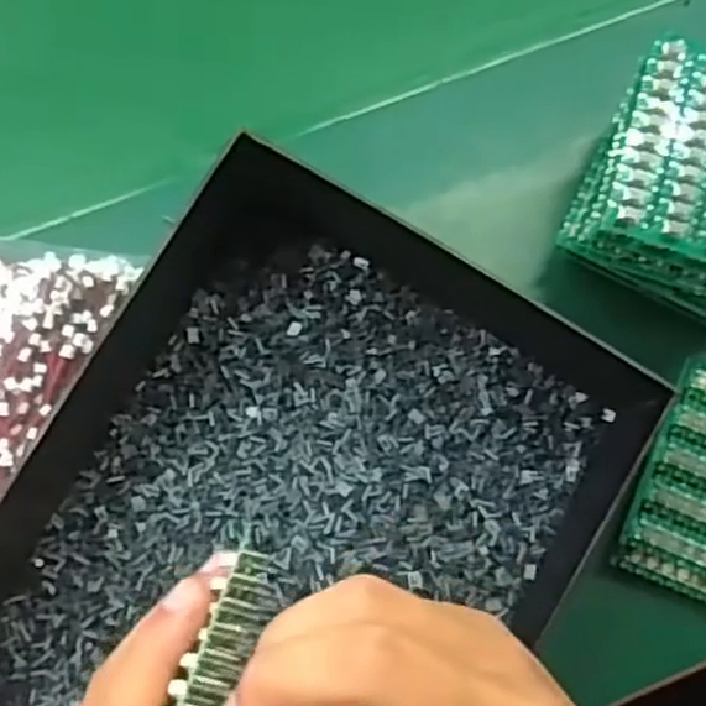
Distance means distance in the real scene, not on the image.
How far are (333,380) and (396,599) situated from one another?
15.7 cm

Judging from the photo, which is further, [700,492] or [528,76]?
[528,76]

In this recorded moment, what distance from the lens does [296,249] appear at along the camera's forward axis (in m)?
0.366

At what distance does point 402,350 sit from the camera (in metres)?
0.351

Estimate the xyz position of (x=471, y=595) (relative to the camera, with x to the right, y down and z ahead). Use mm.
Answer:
(47, 95, 322)

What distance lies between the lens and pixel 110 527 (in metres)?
0.335

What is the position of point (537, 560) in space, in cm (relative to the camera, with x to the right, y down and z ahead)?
(7.4, 8.4, 33.1)

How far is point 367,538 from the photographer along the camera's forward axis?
32.0cm

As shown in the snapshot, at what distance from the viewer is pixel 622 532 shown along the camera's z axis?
0.362 meters

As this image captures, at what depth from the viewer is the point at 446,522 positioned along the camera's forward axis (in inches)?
12.94

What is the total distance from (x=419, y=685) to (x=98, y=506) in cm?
19.7

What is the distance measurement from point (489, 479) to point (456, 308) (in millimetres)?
72

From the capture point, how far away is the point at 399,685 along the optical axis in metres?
0.177

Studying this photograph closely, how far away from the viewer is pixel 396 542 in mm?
321

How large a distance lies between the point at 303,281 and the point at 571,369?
0.383 ft

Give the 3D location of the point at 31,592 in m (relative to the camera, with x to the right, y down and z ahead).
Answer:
(-0.124, 0.095, 0.334)

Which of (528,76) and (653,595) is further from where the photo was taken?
(528,76)

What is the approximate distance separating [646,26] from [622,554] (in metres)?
0.258

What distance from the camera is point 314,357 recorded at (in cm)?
34.9

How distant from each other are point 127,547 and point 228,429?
59mm
